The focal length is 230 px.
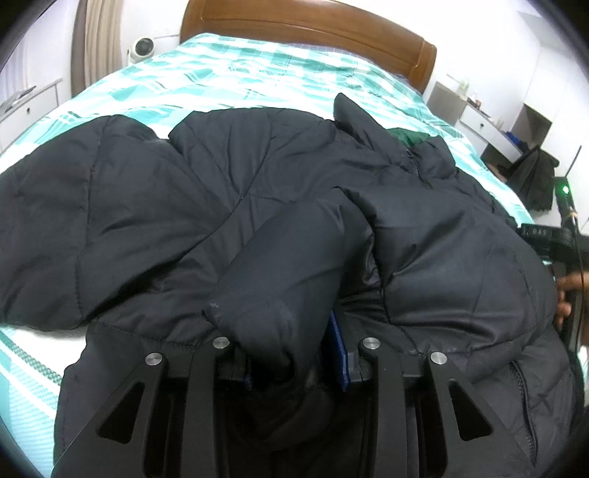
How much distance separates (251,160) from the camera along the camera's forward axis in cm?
16.1

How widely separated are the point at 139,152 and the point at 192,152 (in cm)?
4.1

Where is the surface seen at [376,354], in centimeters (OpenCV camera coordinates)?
(2.9, 4.0, 7.0)

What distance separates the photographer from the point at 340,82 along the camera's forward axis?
88.6 centimetres

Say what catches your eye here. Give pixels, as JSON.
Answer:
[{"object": "wooden headboard", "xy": [313, 29]}, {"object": "chair", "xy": [537, 176]}, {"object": "large black puffer jacket", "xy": [257, 191]}, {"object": "white desk", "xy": [489, 124]}, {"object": "small fan", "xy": [141, 50]}]

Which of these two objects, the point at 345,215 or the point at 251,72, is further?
the point at 251,72

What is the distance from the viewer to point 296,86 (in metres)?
0.55

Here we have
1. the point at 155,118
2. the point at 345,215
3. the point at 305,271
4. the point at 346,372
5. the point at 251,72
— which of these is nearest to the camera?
the point at 346,372

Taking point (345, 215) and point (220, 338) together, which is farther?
point (345, 215)

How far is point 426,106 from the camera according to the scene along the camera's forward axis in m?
1.06

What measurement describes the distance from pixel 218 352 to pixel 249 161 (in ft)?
0.44

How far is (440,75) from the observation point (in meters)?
1.20

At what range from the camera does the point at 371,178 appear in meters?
0.19

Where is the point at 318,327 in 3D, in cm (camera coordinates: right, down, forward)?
(1.0, 3.3, 8.4)

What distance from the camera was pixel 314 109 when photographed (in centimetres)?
37.8

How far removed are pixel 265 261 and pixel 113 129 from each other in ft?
0.54

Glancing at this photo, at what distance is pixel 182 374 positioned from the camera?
0.202ft

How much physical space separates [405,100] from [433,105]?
709mm
